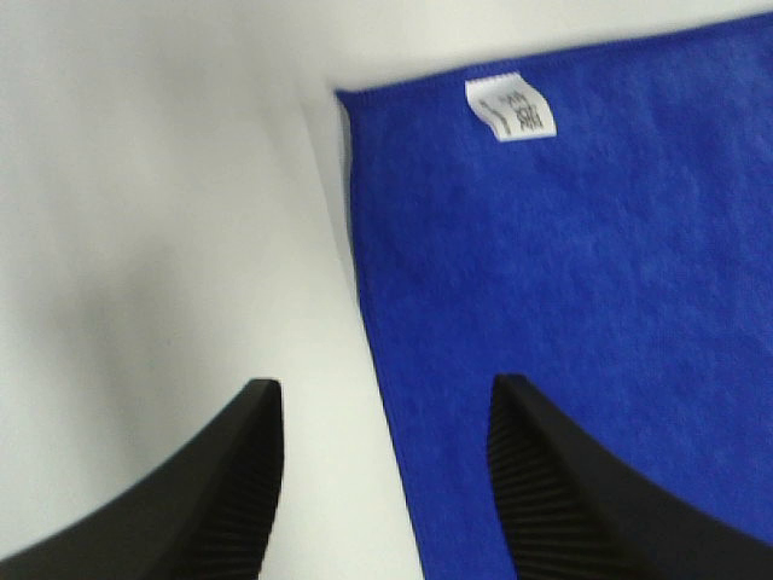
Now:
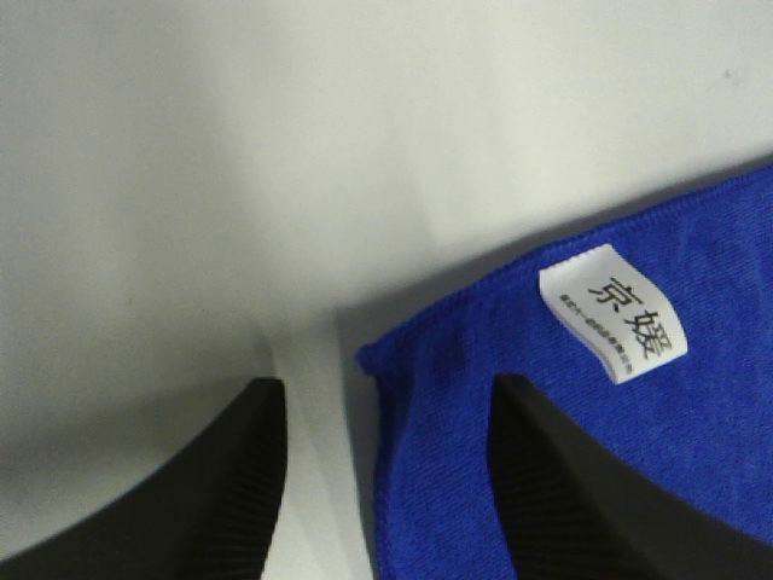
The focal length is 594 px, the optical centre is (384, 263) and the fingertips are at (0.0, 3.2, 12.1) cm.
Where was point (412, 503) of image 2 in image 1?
[381, 227]
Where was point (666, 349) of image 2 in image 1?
[538, 128]
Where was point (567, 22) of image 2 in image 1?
out of view
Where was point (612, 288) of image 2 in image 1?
[512, 95]
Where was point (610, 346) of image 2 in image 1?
[500, 121]
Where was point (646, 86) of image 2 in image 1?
out of view
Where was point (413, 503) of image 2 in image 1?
[382, 227]
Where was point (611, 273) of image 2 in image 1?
[516, 89]
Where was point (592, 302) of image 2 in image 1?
[498, 102]
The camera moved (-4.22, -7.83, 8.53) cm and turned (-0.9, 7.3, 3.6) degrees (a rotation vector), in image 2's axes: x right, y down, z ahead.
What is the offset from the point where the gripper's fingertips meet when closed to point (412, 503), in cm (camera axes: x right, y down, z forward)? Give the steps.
Match in image 1: (381, 227)
Lens distortion: small
Corrected for the turn = (381, 227) rotated by (0.9, -7.3, -3.6) degrees = (302, 220)
Parallax in y = 220 − 503 = -283 px
Pixels from centre = 220 − 263 = -43 px
Depth = (focal length × move down − pixels from centre × move ahead) / parallax = (594 × (-7.83) − (-43) × 8.53) / (-283) = (-4651.02 − (-366.79)) / (-283) = -4284.23 / (-283) = 15.1 cm
Right of the camera = (x − centre x) × depth / focal length = (412 − 384) × 15.1 / 594 = 0.7 cm
Down from the camera = (y − centre y) × depth / focal length = (503 − 263) × 15.1 / 594 = 6.1 cm
From the fingertips = (right, down, depth) − fingertips = (0.7, 6.1, 15.1) − (0.0, 3.2, 12.1) = (0.7, 2.9, 3.0) cm
If I closed now, would that point be between the fingertips? no
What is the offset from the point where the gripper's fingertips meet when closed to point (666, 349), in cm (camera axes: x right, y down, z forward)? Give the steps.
Match in image 1: (538, 128)
Lens distortion: small
Corrected for the turn = (538, 128) rotated by (0.9, -7.3, -3.6) degrees = (451, 115)
Parallax in y = 115 − 349 = -234 px
Pixels from centre = 115 − 263 = -148 px
Depth = (focal length × move down − pixels from centre × move ahead) / parallax = (594 × (-7.83) − (-148) × 8.53) / (-234) = (-4651.02 − (-1262.44)) / (-234) = -3388.58 / (-234) = 14.5 cm
Right of the camera = (x − centre x) × depth / focal length = (666 − 384) × 14.5 / 594 = 6.9 cm
Down from the camera = (y − centre y) × depth / focal length = (349 − 263) × 14.5 / 594 = 2.1 cm
From the fingertips = (right, down, depth) − fingertips = (6.9, 2.1, 14.5) − (0.0, 3.2, 12.1) = (6.9, -1.1, 2.4) cm
If I closed now, would that point be between the fingertips? no
